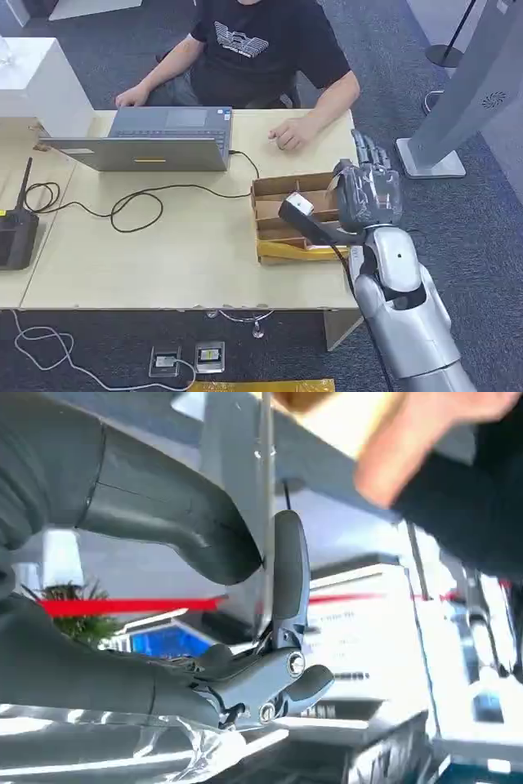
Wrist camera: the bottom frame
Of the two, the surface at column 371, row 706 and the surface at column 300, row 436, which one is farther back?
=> surface at column 371, row 706
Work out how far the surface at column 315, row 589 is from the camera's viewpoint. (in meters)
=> 5.72
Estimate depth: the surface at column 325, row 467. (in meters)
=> 2.28
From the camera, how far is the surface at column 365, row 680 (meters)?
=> 5.26
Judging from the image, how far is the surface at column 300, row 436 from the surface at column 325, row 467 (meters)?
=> 0.45
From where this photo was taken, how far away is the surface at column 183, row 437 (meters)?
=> 1.72
